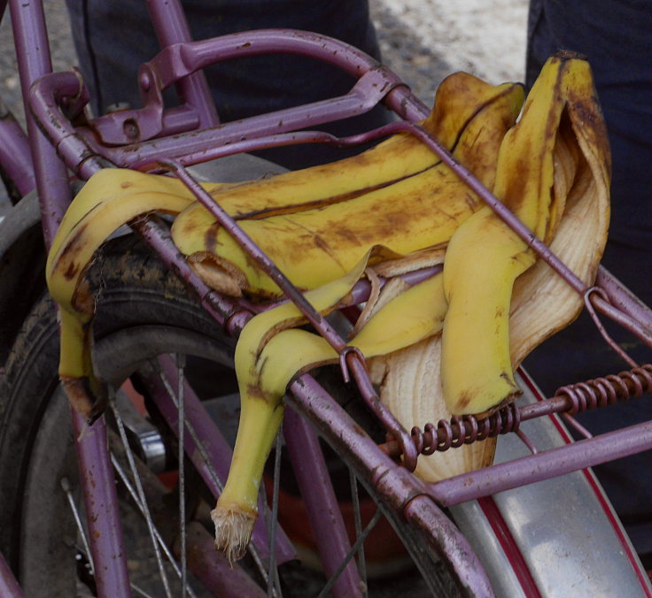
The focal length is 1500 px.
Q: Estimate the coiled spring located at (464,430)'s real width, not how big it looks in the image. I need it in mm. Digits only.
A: 10
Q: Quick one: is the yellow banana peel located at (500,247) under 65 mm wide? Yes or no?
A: yes
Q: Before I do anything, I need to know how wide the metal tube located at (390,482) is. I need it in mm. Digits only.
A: 12
